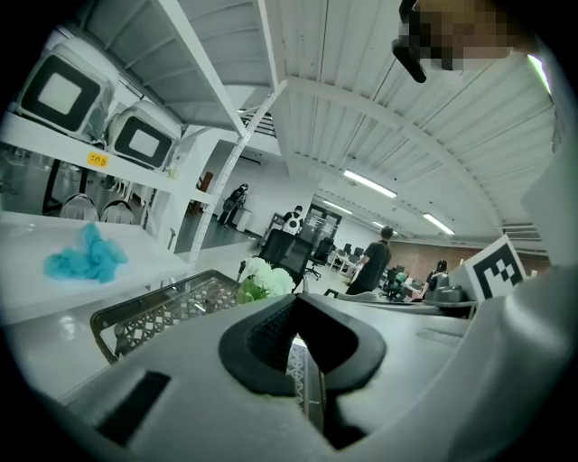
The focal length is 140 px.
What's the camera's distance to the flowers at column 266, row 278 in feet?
1.0
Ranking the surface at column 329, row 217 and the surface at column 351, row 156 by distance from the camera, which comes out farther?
surface at column 329, row 217
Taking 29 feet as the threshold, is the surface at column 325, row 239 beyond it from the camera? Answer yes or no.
No.
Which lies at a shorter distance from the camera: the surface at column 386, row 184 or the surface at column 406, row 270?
surface at column 386, row 184
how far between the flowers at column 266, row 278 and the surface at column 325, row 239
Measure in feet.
12.5
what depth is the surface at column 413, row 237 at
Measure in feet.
14.2
